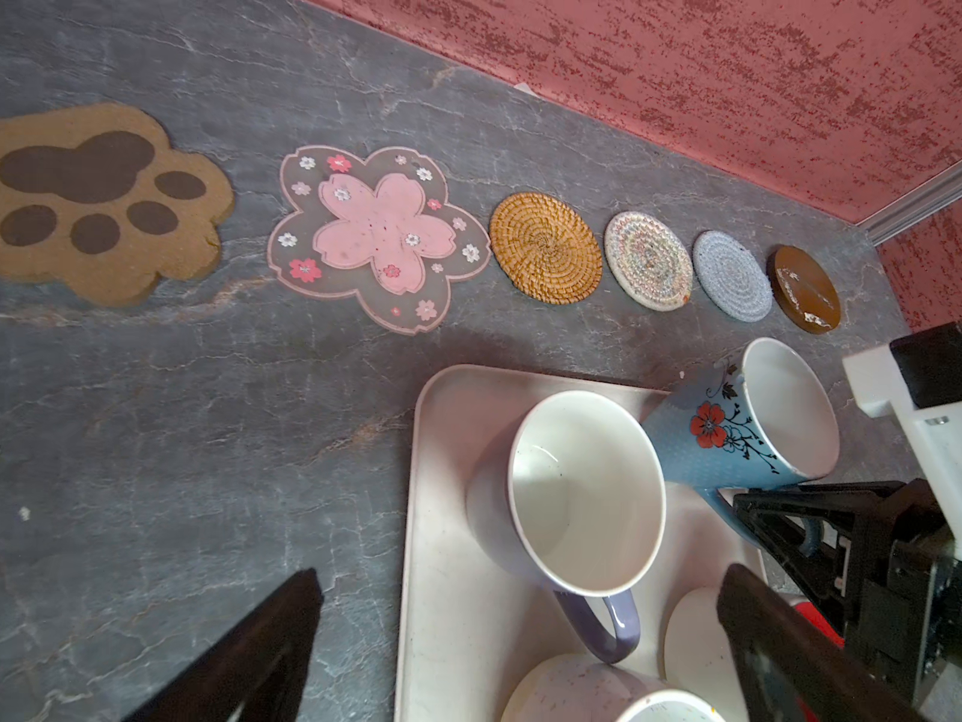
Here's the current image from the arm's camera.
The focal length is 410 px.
Operator: Distance between end-effector fingertips and the light blue mug near (742, 427)? Measure in mm. No need to be exact. Answer in a sentence.
Robot: The distance separating the light blue mug near (742, 427) from the fingertips is 185 millimeters.
Operator: In gripper-forward terms, how far away is the lavender-grey mug near (566, 490) from the tips? Measure in mm. No need to be exact. Answer in a sentence.
Robot: Along the gripper's pointing direction, the lavender-grey mug near (566, 490) lies ahead of the fingertips by 147 millimeters.
Operator: For alignment with the lavender-grey mug near (566, 490), would you move the gripper left or right? Answer in a sentence.
Robot: In the photo, the lavender-grey mug near (566, 490) is found to the right of the gripper.
Operator: Where's the tray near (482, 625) relative to the claw, left or right? Answer in a sentence.
Robot: Aligning the TCP with the tray requires a shift to the left.
